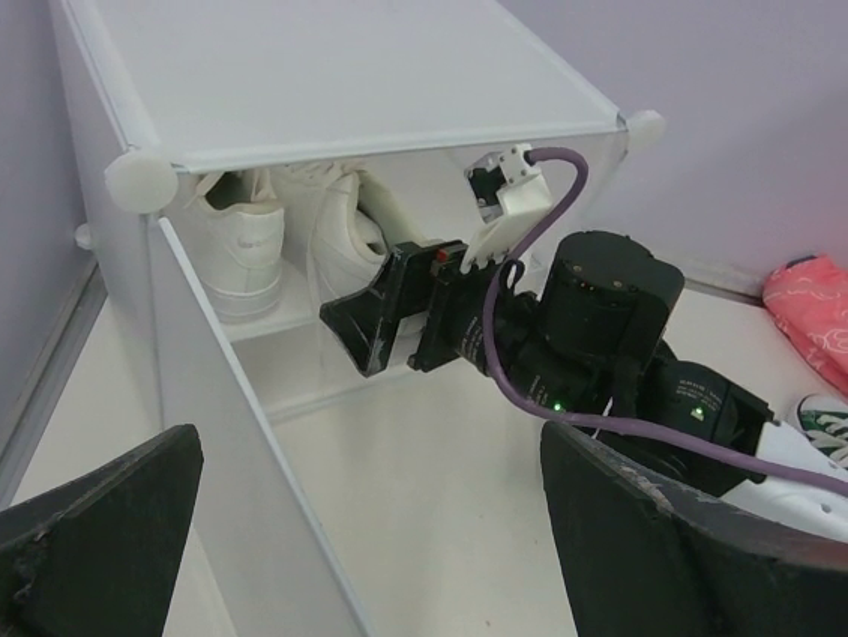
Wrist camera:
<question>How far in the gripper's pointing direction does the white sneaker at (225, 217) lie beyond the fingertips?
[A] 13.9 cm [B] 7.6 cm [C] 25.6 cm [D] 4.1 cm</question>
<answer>C</answer>
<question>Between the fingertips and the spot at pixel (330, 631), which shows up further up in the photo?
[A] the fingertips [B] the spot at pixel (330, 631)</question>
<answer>A</answer>
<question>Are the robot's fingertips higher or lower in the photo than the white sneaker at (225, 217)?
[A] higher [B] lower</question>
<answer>B</answer>
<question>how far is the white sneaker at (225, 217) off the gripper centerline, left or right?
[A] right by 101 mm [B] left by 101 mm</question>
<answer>B</answer>
